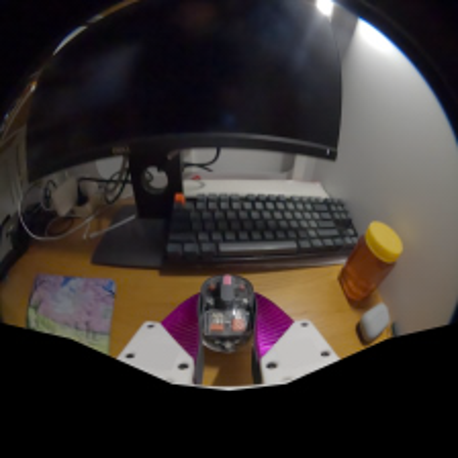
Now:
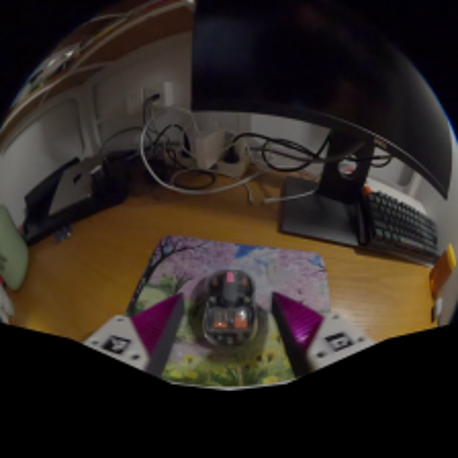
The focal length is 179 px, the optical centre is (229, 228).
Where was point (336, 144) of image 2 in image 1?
[135, 163]
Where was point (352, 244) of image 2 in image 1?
[155, 265]
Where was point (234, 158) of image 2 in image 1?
[82, 200]
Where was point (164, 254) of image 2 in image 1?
[35, 286]
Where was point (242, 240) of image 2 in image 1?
[67, 272]
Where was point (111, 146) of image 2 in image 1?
[29, 199]
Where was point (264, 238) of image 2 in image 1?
[80, 270]
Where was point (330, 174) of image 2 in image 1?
[139, 194]
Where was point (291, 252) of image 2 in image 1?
[92, 280]
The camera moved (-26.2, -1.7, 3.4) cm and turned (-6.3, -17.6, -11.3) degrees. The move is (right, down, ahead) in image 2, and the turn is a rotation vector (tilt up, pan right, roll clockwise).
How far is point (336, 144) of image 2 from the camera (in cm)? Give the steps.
Same point in image 1: (135, 163)
Lens distortion: too large to triangulate
Depth by eye ≈ 26.7 cm
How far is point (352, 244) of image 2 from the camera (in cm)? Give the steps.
Same point in image 1: (155, 265)
Lens distortion: too large to triangulate
Depth by eye ≈ 26.4 cm
